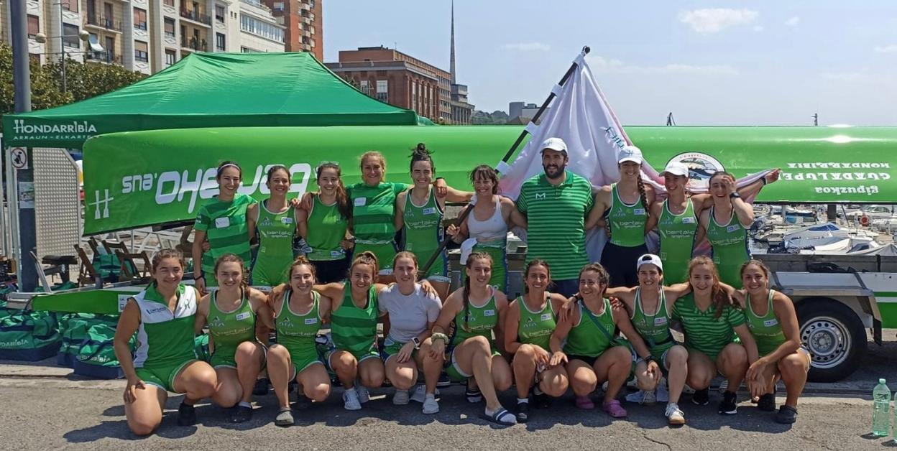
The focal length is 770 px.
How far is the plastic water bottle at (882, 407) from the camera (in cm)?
494.1
